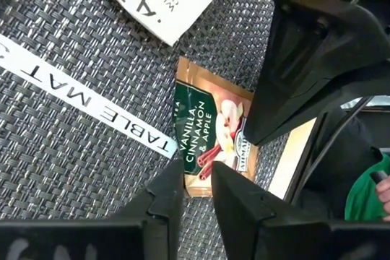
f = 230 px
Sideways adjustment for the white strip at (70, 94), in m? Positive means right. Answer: -0.052
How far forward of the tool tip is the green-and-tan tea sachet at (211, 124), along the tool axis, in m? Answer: 0.035
